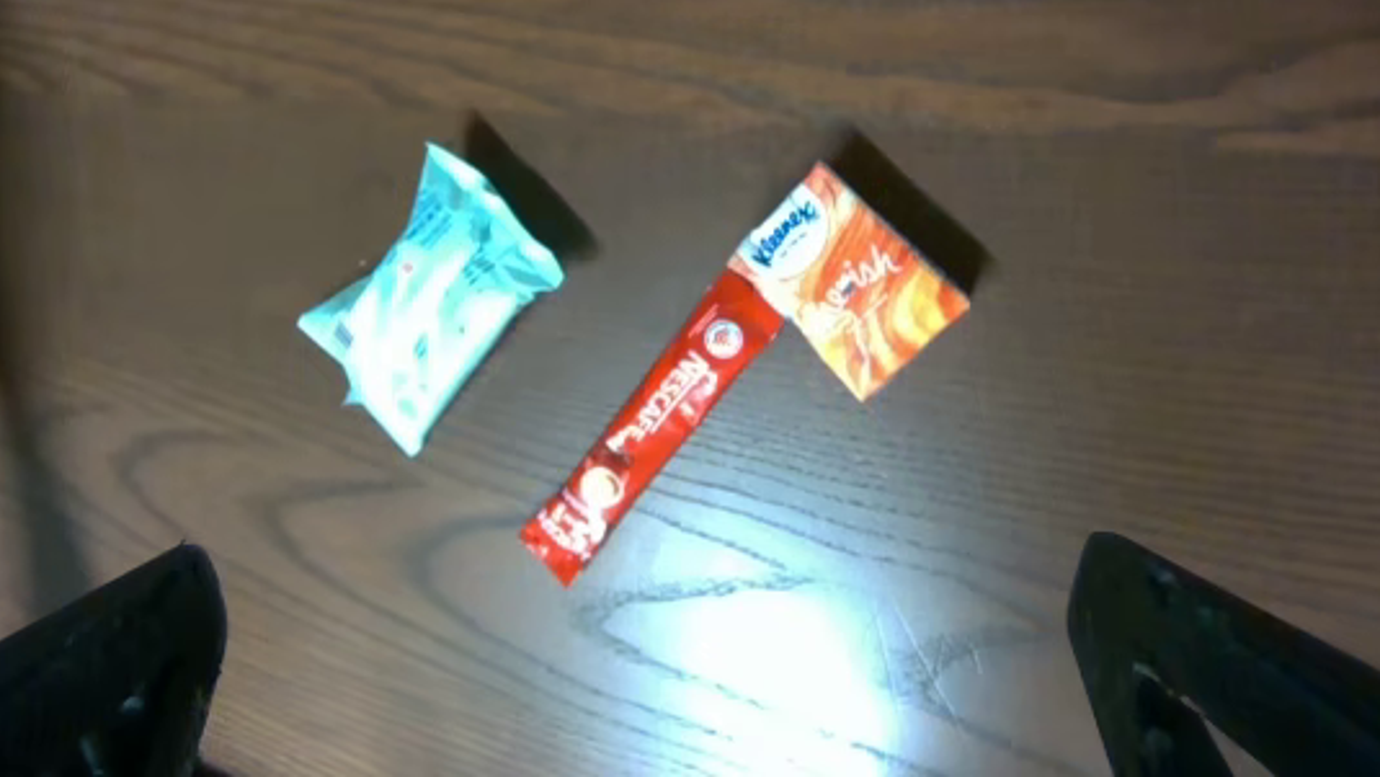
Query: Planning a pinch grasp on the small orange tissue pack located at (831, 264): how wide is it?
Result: 4.7 centimetres
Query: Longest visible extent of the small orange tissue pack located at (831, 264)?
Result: 6.8 centimetres
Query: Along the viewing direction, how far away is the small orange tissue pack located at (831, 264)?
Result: 29.5 centimetres
